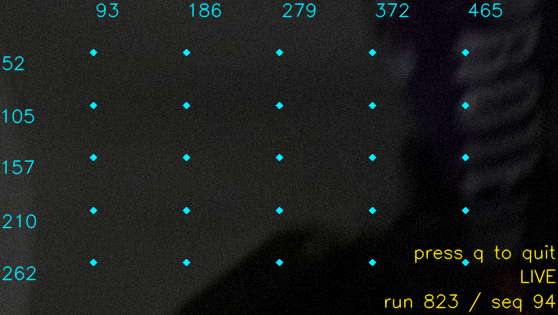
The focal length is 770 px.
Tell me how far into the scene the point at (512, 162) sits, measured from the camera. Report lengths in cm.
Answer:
14 cm.
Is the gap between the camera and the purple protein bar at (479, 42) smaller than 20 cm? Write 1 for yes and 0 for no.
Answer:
1
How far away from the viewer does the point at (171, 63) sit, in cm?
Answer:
19 cm.
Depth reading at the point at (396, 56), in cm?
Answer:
13 cm.
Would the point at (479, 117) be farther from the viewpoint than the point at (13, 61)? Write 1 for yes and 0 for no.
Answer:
0
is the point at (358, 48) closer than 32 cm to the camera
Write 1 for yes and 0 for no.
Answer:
1
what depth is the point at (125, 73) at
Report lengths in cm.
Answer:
19 cm.
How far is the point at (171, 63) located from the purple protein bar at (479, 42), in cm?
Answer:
9 cm.
